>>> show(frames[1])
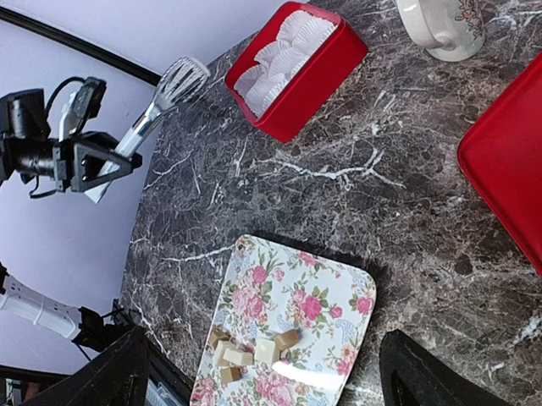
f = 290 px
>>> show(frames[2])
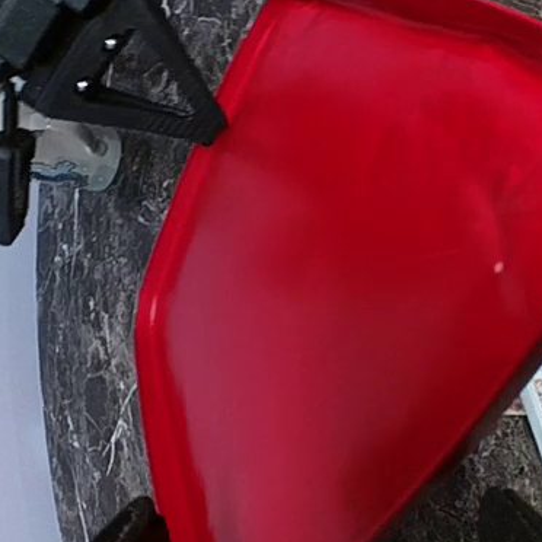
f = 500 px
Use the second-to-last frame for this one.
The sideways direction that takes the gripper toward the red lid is right.
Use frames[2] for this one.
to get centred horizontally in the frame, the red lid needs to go left.
